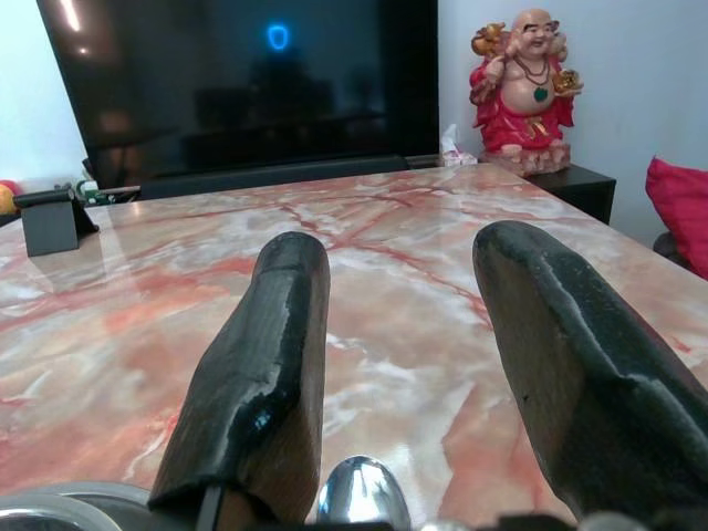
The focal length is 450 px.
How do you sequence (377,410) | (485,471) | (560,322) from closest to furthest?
(560,322) < (485,471) < (377,410)

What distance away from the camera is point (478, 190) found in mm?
672

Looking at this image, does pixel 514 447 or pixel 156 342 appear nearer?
pixel 514 447

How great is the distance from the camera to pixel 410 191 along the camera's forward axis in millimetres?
693

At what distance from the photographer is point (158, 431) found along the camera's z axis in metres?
0.267

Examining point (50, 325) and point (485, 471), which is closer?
point (485, 471)

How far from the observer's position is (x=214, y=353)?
6.5cm

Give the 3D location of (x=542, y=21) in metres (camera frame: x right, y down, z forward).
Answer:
(0.536, -0.664, 1.218)

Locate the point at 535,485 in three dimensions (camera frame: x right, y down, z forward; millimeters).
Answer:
(88, 106, 209)

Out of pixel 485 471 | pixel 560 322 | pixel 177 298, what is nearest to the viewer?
pixel 560 322

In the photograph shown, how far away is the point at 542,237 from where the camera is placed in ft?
0.282

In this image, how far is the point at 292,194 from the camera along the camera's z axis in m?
0.763

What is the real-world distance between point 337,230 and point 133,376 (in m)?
0.306

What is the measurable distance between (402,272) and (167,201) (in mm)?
553

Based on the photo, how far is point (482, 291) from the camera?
10.3 cm

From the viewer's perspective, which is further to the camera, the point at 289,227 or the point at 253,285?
the point at 289,227

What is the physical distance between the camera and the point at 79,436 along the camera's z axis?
27.2 centimetres

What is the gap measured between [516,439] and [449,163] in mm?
1244

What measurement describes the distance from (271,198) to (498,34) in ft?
3.085

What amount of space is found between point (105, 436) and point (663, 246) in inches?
40.08

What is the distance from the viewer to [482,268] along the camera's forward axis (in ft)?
0.326

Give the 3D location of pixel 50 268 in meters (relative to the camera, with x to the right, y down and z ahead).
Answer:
(-0.373, 0.009, 0.552)

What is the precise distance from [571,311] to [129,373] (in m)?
0.334
